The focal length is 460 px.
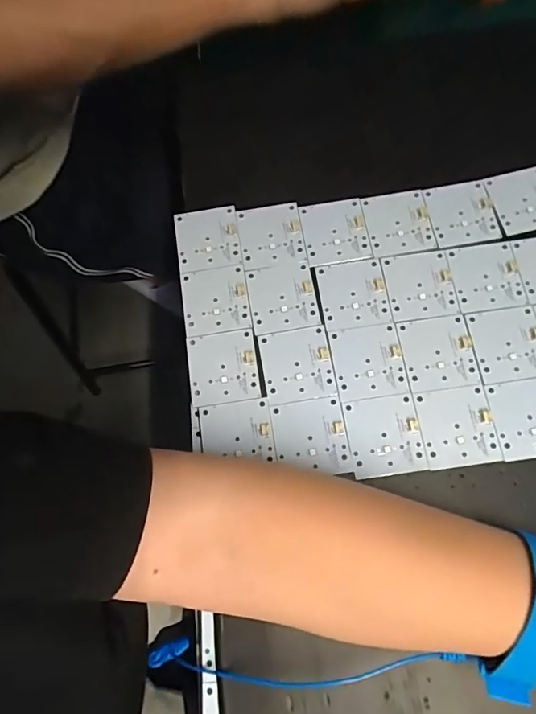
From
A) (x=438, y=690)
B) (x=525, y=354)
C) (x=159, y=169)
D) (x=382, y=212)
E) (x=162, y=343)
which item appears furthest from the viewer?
(x=162, y=343)

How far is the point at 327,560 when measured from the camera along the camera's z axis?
0.690 ft

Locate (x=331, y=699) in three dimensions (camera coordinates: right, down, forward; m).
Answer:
(0.033, 0.180, 0.241)

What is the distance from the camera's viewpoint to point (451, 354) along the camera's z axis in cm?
28.8

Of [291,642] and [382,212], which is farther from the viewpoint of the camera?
[382,212]

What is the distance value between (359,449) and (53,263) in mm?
467

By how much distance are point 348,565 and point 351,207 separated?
0.228m

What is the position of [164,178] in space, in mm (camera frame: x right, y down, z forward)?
(-111, -193, 493)

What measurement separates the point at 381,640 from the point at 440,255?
23.0cm

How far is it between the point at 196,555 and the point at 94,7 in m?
0.341

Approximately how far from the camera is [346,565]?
21.0 centimetres

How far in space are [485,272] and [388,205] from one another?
80 millimetres

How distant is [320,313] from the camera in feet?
0.985

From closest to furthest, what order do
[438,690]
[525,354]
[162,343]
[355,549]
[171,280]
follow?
[355,549]
[438,690]
[525,354]
[171,280]
[162,343]

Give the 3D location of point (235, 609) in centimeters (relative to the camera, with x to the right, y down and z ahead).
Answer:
(-1.6, 12.2, 22.0)

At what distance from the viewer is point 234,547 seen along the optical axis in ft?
0.677

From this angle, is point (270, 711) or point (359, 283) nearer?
point (270, 711)

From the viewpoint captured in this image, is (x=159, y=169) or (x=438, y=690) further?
(x=159, y=169)

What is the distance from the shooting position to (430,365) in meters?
0.287

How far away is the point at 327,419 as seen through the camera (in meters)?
0.281

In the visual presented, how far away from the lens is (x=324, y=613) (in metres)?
0.214

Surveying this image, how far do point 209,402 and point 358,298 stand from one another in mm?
118

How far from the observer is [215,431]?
284 mm
